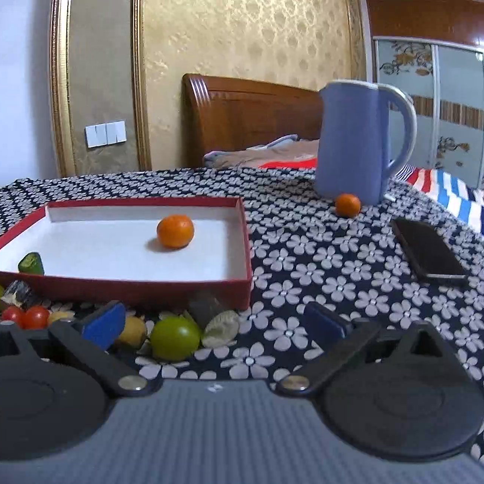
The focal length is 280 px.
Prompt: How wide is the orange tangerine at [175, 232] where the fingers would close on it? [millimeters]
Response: approx. 45 millimetres

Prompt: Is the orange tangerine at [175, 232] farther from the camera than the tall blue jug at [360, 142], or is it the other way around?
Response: the tall blue jug

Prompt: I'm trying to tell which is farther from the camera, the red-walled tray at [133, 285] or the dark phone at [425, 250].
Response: the dark phone

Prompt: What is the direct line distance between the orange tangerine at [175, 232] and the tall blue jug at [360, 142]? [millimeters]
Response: approx. 367 millimetres

